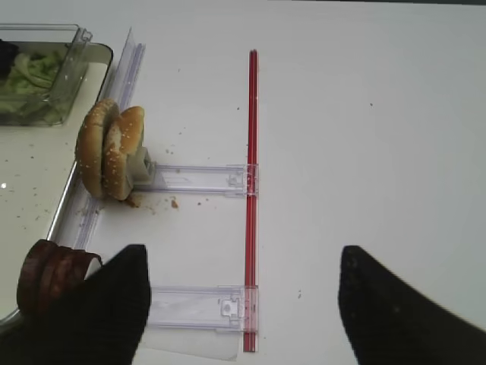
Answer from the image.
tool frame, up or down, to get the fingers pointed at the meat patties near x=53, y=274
down
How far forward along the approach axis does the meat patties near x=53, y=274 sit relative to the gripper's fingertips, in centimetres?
13.2 centimetres
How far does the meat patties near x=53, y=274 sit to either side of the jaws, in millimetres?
141 millimetres left
